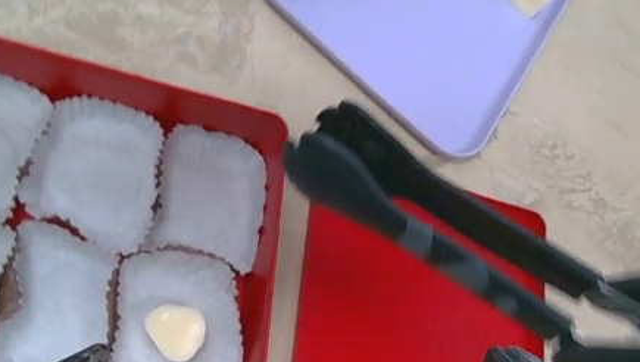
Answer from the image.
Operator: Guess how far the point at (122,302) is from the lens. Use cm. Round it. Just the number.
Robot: 35
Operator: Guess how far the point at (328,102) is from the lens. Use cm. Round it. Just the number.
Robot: 46
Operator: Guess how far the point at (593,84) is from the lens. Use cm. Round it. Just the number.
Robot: 59
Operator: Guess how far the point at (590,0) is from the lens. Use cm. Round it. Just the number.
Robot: 63
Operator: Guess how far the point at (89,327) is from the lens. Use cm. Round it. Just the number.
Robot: 33
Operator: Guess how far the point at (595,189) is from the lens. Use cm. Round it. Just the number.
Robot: 55
